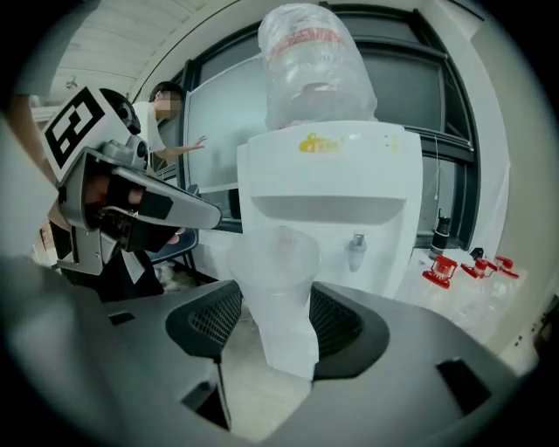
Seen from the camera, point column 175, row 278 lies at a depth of 1.057 m.
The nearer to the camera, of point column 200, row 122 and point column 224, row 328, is point column 224, row 328.
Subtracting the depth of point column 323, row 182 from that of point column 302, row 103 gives 0.030 m.
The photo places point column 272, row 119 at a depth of 0.252 m.
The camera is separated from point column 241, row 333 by 0.675 m.
